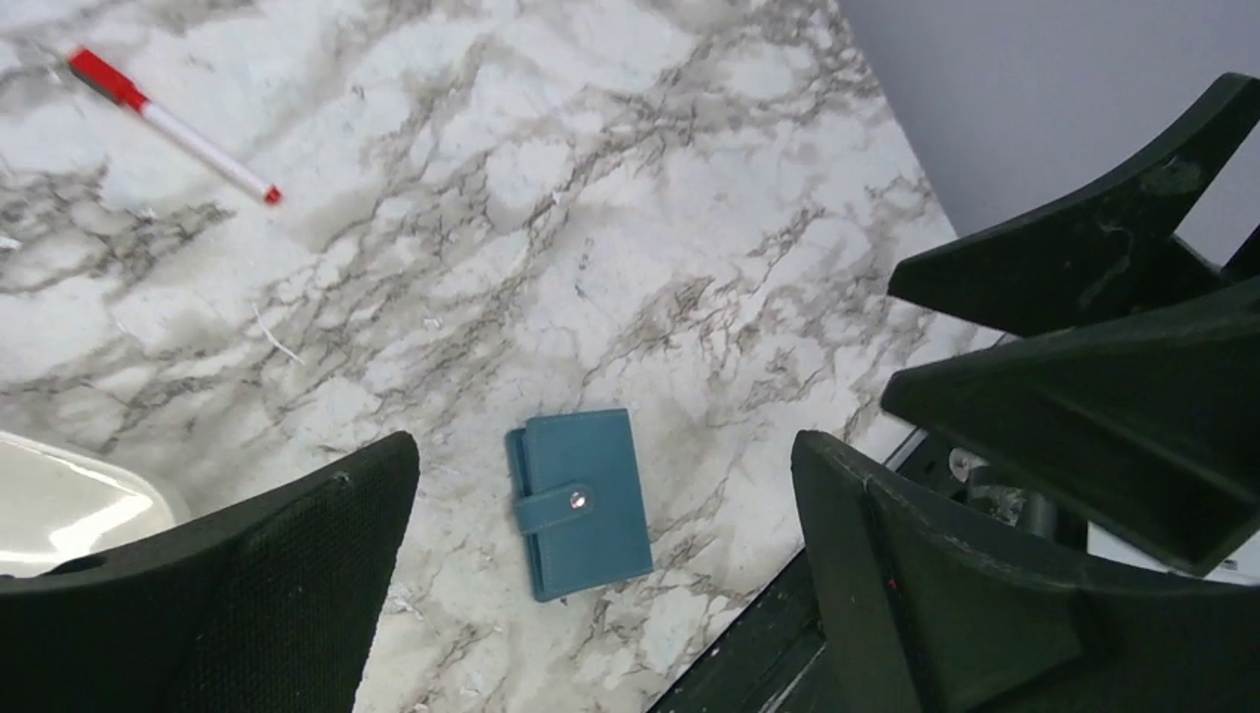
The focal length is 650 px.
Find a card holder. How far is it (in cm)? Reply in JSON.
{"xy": [571, 452], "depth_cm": 38.8}
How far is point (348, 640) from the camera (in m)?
0.111
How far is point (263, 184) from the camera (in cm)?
34.0
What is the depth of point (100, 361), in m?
0.302
